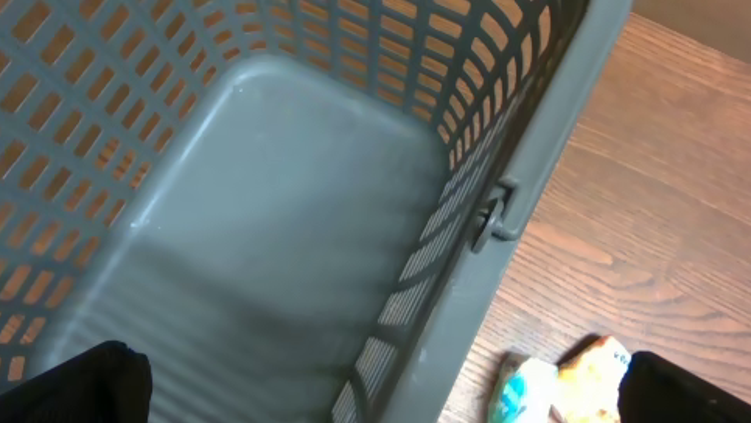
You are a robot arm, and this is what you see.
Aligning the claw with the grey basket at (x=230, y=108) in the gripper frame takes 5.6 in left and 2.7 in down.
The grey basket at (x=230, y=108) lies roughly 17.0 in from the fingertips.
